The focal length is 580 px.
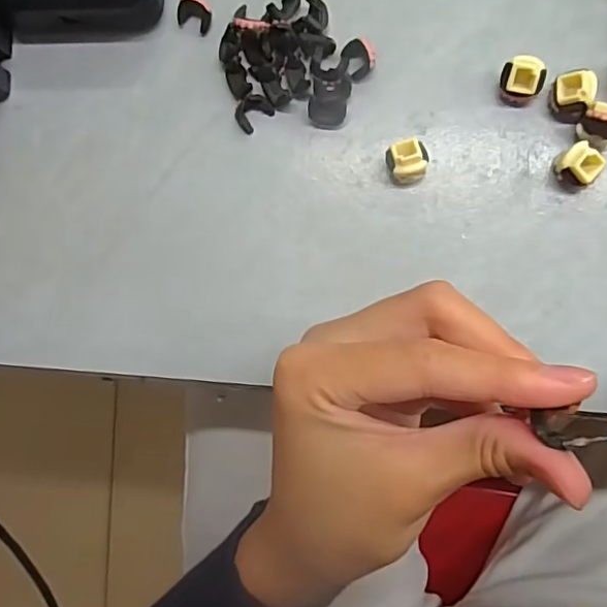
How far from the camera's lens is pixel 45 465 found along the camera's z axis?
104.2 cm

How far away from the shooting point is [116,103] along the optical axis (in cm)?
25.6

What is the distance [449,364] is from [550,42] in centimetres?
15.2

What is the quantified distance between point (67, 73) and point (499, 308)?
217 millimetres

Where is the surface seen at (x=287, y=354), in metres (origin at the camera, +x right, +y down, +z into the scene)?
(-0.005, 0.016, 0.186)

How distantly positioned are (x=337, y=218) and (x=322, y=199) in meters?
0.010

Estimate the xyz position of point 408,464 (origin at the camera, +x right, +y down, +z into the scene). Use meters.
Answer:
(0.032, 0.048, 0.178)

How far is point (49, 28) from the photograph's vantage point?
0.254 m

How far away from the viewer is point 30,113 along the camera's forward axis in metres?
0.262

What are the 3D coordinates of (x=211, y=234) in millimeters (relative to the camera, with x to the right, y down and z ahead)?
(-40, -30, 249)

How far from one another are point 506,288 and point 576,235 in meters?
0.034

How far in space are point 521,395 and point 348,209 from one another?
0.117m

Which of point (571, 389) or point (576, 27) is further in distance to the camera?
point (576, 27)

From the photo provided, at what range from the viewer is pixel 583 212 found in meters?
0.226

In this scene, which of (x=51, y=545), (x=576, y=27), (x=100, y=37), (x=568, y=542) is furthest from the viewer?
(x=51, y=545)

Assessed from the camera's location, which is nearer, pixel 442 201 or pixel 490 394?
pixel 490 394

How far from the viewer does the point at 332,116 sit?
23.6cm

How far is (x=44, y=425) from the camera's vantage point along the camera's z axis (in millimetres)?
1031

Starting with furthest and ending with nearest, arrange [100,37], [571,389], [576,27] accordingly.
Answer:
[100,37] → [576,27] → [571,389]

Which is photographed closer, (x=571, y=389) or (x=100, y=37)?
(x=571, y=389)

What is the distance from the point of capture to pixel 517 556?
1.428 feet

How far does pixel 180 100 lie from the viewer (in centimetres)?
25.1

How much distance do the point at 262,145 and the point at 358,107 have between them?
4.4cm
